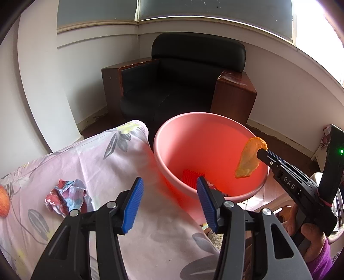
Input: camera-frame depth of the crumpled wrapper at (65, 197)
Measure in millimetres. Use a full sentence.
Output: The crumpled wrapper at (65, 197) is at a depth of 145 mm.
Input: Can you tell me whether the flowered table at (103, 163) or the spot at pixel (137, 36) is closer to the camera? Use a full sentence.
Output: Looking at the flowered table at (103, 163) and the spot at pixel (137, 36), what sits nearer the lens is the flowered table at (103, 163).
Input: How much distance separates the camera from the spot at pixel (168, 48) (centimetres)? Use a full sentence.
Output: The range from the camera to the spot at pixel (168, 48) is 91.2 cm.
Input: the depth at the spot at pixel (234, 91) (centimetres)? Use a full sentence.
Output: Measured from the camera, the spot at pixel (234, 91) is 46.2 cm away.
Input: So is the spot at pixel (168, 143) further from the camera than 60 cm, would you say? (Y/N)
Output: N
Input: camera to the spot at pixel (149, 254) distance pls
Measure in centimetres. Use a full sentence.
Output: The spot at pixel (149, 254) is at a depth of 12.8 cm.
